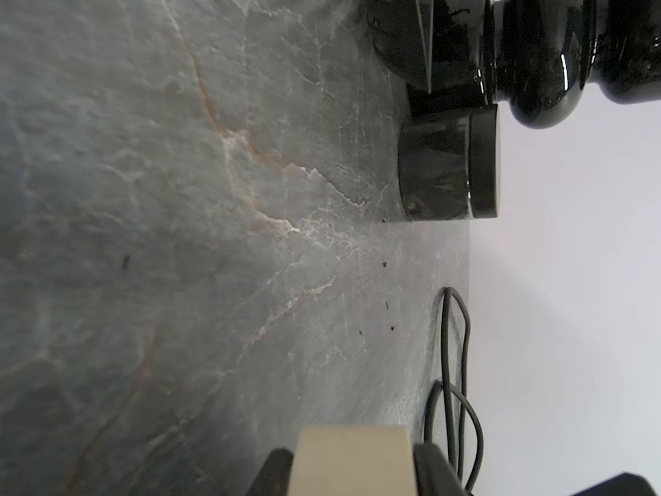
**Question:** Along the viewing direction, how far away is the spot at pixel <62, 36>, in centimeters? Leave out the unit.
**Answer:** 6.6

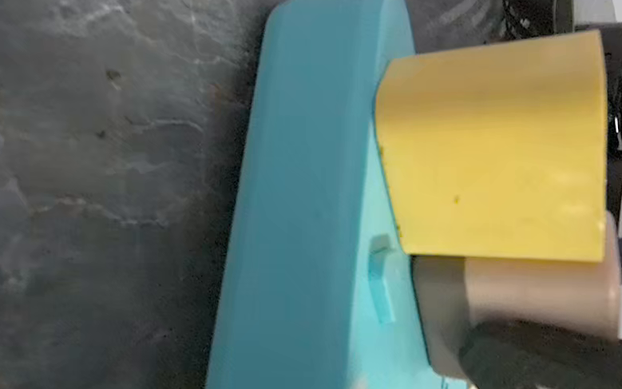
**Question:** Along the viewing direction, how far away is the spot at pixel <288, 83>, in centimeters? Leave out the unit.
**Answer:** 11.4

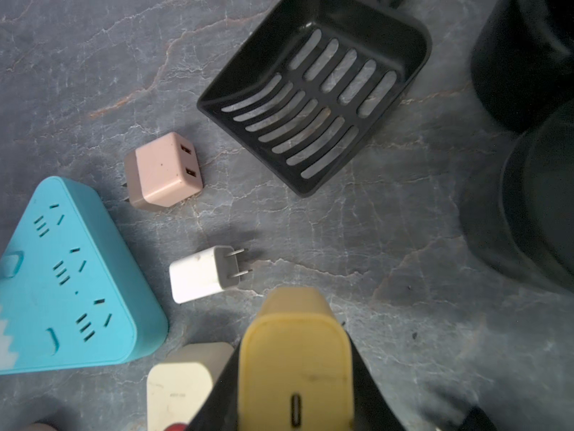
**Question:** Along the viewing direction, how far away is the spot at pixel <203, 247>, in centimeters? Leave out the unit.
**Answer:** 18.2

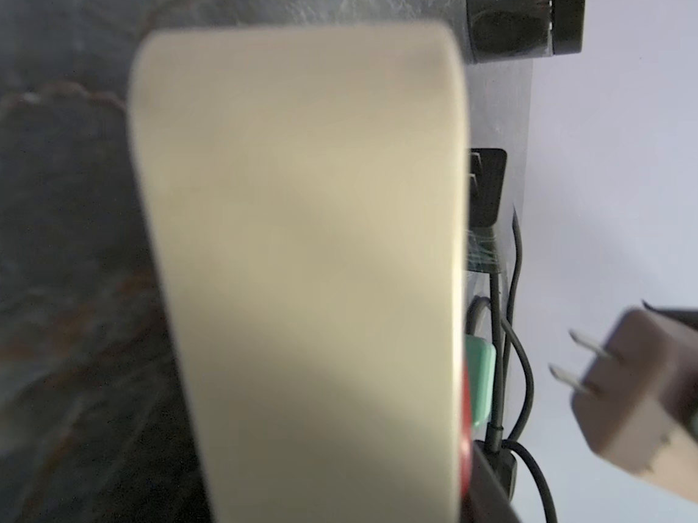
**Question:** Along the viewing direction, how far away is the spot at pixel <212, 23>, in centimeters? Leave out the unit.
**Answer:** 7.0

